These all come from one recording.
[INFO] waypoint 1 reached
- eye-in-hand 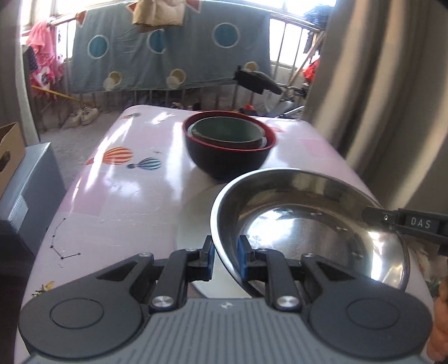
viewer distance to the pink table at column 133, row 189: 12.2 inches
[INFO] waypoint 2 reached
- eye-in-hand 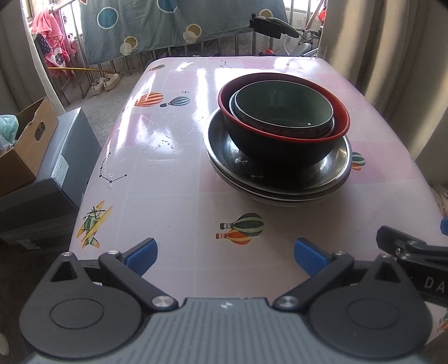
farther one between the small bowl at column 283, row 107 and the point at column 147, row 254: the small bowl at column 283, row 107
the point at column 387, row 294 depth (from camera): 2.0 inches
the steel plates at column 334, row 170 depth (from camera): 9.5 inches
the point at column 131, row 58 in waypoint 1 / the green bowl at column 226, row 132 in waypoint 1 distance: 64.7 inches
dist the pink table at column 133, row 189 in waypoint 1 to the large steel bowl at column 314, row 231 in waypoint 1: 10.3 inches
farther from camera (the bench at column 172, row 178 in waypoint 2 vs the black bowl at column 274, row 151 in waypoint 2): the bench
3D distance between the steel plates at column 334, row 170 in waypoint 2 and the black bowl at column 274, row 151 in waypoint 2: 3.8 inches
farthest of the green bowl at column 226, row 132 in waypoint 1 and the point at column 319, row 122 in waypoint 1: the point at column 319, row 122 in waypoint 1
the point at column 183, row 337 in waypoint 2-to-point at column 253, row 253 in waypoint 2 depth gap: 7.1 inches
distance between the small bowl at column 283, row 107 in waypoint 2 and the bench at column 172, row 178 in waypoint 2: 7.0 inches
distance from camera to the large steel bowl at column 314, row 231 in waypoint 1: 7.5 inches
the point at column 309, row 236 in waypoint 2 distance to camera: 9.2 inches
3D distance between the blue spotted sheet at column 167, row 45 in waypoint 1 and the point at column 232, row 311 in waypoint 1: 72.5 inches
